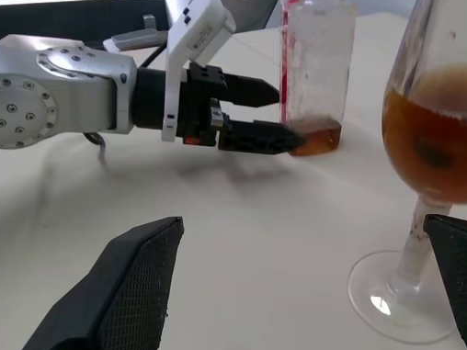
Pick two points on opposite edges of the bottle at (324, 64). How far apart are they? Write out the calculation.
Real size ≈ 6.1 cm
Endpoints: (282, 62), (350, 66)
Size in the image = √((350 − 282)² + (66 − 62)²) = 68 px
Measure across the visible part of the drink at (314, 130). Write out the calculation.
Real size ≈ 3.7 cm
Endpoints: (314, 116), (316, 153)
Size in the image = √((316 − 314)² + (153 − 116)²) = 37 px
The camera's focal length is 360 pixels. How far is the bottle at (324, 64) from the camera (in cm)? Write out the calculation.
Distance from the camera = focal length × real size / size in the image = 360 × 6.1 / 68 = 32.3 cm
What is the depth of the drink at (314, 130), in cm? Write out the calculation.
Distance from the camera = focal length × real size / size in the image = 360 × 3.7 / 37 = 36.0 cm
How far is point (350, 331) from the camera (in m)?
0.211
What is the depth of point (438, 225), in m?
0.097
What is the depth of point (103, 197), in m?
0.307
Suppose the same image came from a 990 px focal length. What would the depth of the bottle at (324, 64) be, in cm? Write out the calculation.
Distance from the camera = focal length × real size / size in the image = 990 × 6.1 / 68 = 88.8 cm
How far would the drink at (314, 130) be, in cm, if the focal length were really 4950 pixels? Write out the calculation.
Distance from the camera = focal length × real size / size in the image = 4950 × 3.7 / 37 = 495.0 cm
